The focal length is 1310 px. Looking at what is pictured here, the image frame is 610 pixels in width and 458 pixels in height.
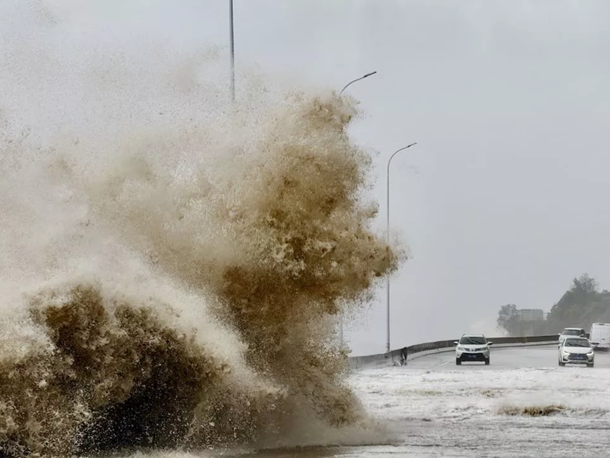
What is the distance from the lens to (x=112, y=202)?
18493 mm

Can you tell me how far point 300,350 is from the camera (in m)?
19.5

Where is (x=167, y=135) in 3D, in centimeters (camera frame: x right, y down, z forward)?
(-204, -139, 1953)

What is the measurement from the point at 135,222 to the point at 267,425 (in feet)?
11.0

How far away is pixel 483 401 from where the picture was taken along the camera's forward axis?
86.2 ft

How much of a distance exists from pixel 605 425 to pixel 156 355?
8387mm

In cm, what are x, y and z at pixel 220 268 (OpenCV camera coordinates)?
(-115, 54, 1799)

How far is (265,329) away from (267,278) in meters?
0.88

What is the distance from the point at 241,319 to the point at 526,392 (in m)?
13.1

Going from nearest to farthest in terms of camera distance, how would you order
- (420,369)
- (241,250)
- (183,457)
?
(183,457) < (241,250) < (420,369)

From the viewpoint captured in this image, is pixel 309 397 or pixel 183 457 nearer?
pixel 183 457

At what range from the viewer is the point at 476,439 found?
57.8 ft

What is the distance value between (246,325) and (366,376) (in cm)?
2284

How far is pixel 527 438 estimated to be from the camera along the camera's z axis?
17.8 m

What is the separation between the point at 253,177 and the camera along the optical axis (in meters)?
18.2

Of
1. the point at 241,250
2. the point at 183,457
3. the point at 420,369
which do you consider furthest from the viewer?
the point at 420,369

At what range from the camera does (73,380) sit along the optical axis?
1415cm

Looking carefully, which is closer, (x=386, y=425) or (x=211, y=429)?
(x=211, y=429)

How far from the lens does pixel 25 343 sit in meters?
13.6

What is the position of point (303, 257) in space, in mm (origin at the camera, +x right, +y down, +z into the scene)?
(-22, 398, 18094)

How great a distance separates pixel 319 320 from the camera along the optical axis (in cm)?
1944

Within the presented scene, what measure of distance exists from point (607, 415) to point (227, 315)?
8096 mm

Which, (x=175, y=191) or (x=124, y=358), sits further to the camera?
(x=175, y=191)
